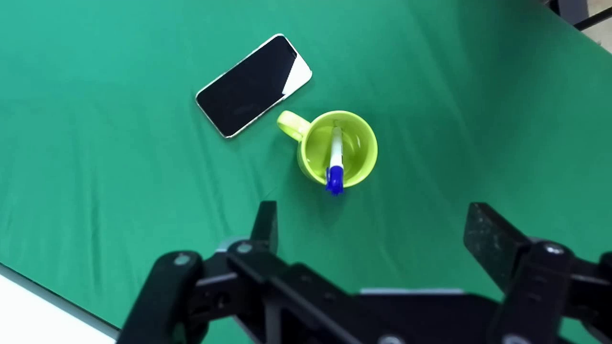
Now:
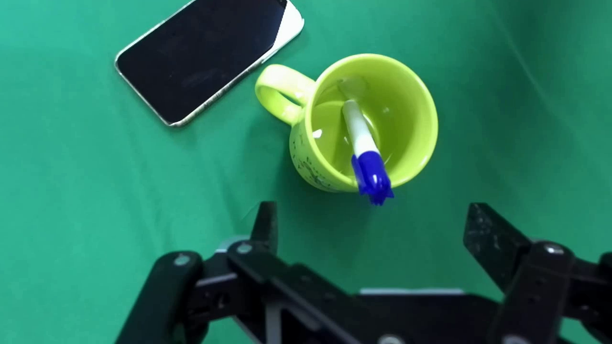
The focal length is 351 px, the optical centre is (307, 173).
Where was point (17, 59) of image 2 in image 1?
[140, 94]
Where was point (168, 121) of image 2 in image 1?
[224, 135]
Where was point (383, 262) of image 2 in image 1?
[352, 230]
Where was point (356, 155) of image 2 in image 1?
[330, 167]
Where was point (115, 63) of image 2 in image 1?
[195, 98]
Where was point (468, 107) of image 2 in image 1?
[419, 134]
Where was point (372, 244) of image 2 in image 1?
[345, 219]
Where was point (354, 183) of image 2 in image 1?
[324, 184]
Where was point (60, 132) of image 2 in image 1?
[163, 138]
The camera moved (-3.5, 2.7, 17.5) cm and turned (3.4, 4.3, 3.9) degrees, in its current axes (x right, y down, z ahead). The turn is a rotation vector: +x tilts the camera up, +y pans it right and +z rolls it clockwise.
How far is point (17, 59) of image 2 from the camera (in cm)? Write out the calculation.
Same point in image 1: (140, 94)
Lens distortion: small
Without the rotation = (140, 94) rotated by (-3.4, -4.3, -3.9) degrees = (104, 126)
Disparity in x = 104 − 17 = 87 px
Pixels from centre = 104 − 307 = -203 px
Depth = (focal length × move right − pixels from centre × move ahead) / disparity = (351 × (-3.5) − (-203) × 17.5) / 87 = (-1228.5 − (-3552.5)) / 87 = 2324 / 87 = 26.7 cm
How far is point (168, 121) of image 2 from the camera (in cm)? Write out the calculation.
Same point in image 1: (224, 135)
Lens distortion: small
Without the rotation = (224, 135) rotated by (-3.4, -4.3, -3.9) degrees = (194, 162)
Disparity in y = 162 − 121 = 41 px
Pixels from centre = 162 − 173 = -11 px
Depth = (focal length × move down − pixels from centre × move ahead) / disparity = (351 × 2.7 − (-11) × 17.5) / 41 = (947.7 − (-192.5)) / 41 = 1140.2 / 41 = 27.8 cm
